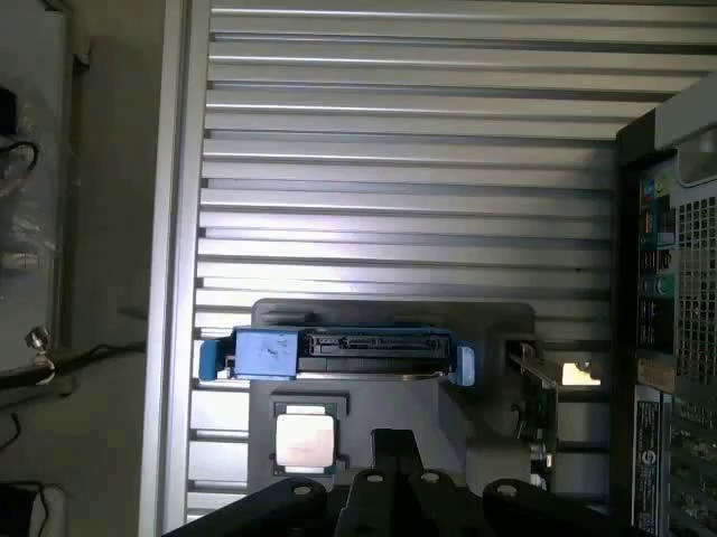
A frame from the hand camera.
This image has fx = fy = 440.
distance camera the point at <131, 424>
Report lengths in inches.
roughly 46.4 inches
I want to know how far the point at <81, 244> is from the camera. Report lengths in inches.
roughly 47.3 inches
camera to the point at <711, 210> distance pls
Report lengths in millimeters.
roughly 259 millimeters
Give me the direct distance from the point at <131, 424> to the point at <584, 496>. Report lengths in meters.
roughly 1.175 meters
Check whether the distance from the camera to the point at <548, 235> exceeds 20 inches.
no
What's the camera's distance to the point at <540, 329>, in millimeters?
roughly 345 millimeters
